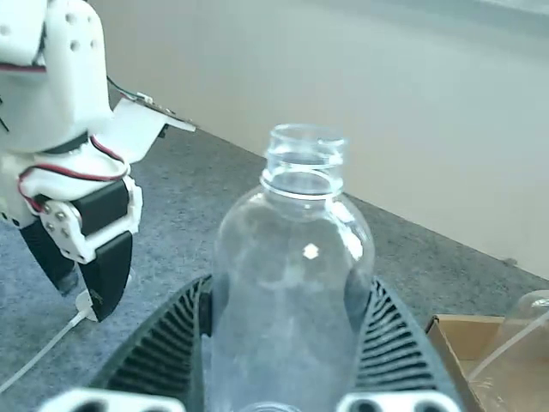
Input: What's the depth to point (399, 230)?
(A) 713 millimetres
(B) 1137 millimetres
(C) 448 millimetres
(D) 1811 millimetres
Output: C
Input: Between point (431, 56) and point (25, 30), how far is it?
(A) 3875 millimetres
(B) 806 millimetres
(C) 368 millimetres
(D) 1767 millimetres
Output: C
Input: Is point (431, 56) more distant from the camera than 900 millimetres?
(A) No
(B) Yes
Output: A
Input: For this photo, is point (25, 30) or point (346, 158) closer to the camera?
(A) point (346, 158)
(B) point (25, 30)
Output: B
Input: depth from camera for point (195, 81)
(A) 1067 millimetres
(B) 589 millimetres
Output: B
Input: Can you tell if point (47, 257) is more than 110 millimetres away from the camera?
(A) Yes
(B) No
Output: A
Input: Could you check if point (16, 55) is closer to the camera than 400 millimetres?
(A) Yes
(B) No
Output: A
